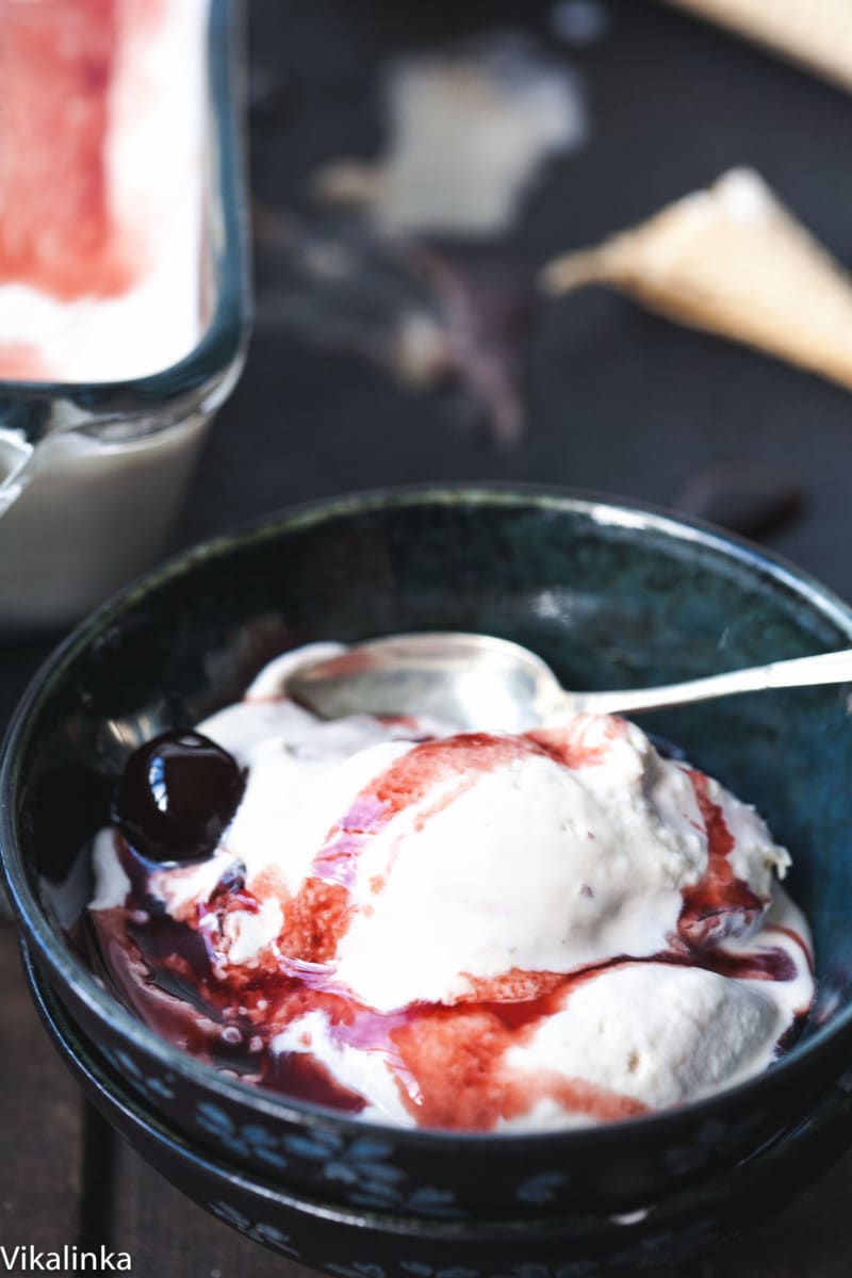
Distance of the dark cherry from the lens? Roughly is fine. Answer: Approx. 0.31 meters
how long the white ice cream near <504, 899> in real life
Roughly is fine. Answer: Approx. 0.10 meters
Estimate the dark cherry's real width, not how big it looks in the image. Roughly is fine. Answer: Approx. 0.02 meters
